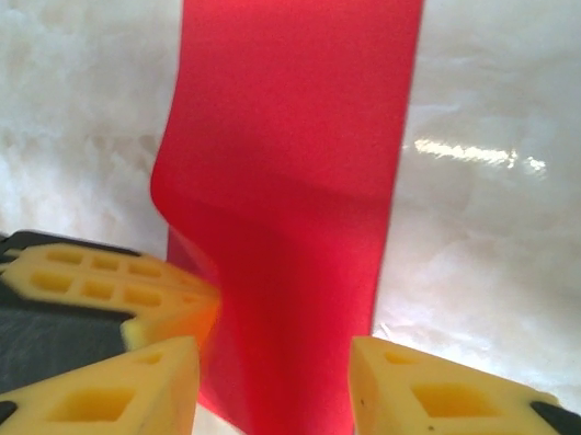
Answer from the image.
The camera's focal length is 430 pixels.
Give the along-axis distance from the fingertip plane to the red sheet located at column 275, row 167.
=> approx. 71 mm
lateral/vertical alignment correction for the red sheet
=> right by 1 mm / up by 15 mm
